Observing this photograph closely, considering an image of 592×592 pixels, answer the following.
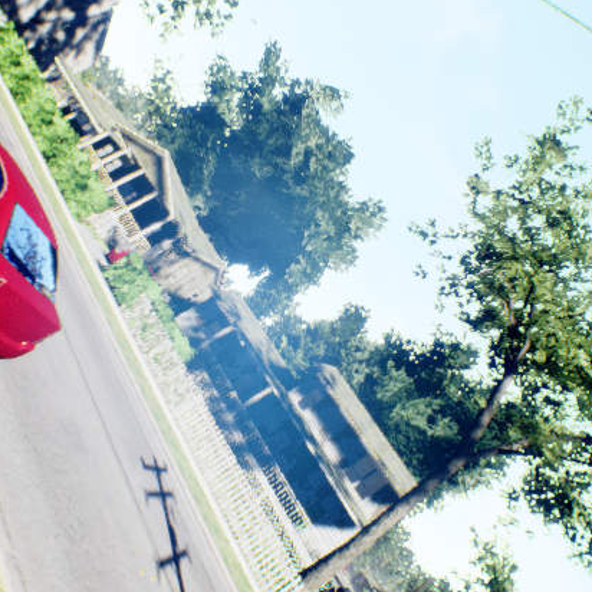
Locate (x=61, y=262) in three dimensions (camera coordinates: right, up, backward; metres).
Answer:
(-7.19, 1.07, -13.83)

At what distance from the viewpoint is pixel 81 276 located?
50.6 feet

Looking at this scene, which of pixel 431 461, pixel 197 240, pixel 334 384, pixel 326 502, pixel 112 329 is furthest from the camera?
pixel 431 461

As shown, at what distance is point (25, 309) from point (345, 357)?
5067 centimetres

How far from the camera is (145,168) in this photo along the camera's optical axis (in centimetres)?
3386

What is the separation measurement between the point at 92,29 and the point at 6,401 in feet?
185

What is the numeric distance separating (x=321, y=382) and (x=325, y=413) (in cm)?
220

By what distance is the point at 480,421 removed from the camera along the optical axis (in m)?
18.7

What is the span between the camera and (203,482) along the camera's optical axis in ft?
50.6

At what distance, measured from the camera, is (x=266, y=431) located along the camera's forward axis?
1328 inches

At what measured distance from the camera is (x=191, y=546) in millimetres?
10720

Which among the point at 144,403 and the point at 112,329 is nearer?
the point at 144,403

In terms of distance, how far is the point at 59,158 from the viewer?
2185 centimetres

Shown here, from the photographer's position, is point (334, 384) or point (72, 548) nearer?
point (72, 548)

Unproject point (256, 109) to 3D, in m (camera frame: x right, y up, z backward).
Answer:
(-6.08, 28.56, -68.56)

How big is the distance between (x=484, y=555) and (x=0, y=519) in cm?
6438

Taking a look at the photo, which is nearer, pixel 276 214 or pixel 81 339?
pixel 81 339

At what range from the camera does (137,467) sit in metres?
10.0

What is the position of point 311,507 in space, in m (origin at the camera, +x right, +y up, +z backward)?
(0.97, -14.18, -31.89)

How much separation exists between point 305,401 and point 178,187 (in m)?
19.2

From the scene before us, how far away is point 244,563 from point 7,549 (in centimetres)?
1140

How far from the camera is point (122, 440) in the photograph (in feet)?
33.2

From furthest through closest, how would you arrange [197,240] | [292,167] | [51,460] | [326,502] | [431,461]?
1. [292,167]
2. [431,461]
3. [197,240]
4. [326,502]
5. [51,460]
